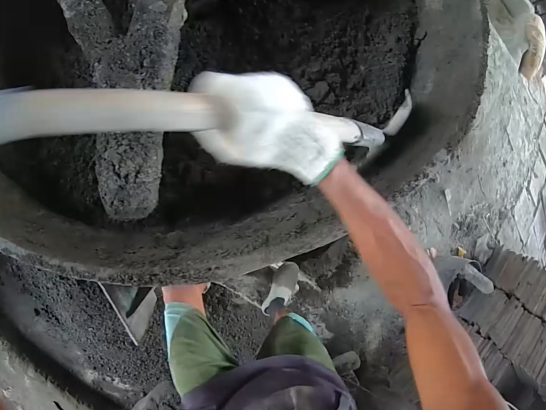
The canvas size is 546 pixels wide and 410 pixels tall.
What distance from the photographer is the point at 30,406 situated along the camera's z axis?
1.165m

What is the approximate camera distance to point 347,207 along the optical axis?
0.300 meters

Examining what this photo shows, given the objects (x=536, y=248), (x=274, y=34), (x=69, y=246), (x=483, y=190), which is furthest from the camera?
(x=536, y=248)

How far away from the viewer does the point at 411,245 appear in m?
0.297

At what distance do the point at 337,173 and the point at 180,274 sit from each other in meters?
0.288

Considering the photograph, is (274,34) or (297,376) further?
(274,34)

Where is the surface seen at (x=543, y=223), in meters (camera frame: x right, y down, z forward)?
(2.645, 0.103, 2.002)

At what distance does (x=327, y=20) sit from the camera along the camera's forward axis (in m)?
0.717

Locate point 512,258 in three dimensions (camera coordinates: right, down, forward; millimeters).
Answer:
(1657, 327, 1538)

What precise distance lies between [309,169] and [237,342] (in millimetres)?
1491

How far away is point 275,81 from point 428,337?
0.295 meters

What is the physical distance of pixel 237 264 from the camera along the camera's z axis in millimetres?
462

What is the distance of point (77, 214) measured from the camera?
0.581m

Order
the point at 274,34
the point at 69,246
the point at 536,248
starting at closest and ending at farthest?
the point at 69,246, the point at 274,34, the point at 536,248

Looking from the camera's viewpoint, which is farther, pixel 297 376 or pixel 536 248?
pixel 536 248

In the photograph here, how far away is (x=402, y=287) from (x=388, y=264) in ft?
0.111

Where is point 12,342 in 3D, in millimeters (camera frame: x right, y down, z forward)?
(-1682, 842, 1197)

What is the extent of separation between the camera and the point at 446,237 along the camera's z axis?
1625 mm

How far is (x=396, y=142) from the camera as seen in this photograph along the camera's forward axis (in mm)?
659

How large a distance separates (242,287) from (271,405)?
84.2 cm

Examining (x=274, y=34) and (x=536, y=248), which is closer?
(x=274, y=34)

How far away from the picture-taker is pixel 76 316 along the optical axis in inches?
44.01

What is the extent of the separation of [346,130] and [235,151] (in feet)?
0.685
